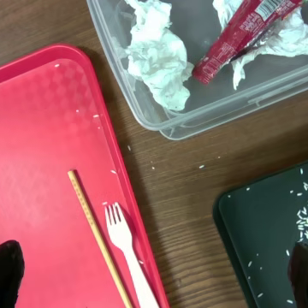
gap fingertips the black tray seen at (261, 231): 25.4cm
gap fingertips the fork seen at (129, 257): 25.1cm
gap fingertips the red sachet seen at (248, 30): 27.4cm
